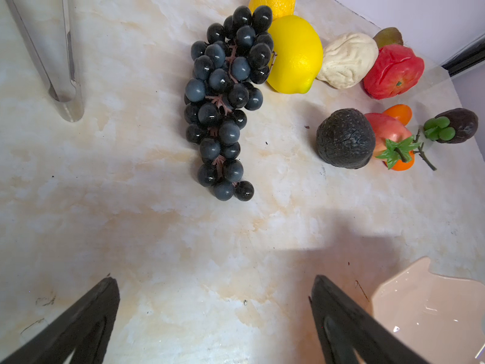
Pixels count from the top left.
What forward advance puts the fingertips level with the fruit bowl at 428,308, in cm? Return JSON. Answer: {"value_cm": 6.8}
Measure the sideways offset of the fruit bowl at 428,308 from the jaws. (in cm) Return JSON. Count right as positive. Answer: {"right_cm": 22.9}
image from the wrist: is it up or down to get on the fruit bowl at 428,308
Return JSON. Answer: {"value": "down"}
